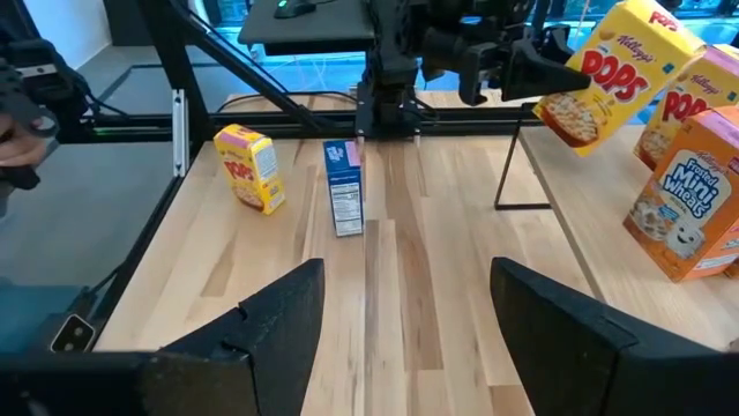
Which is nearer to the fingers' tips: the yellow cereal box at (637, 51) or the blue cereal box at (340, 149)?
a. the yellow cereal box b. the blue cereal box
Answer:
a.
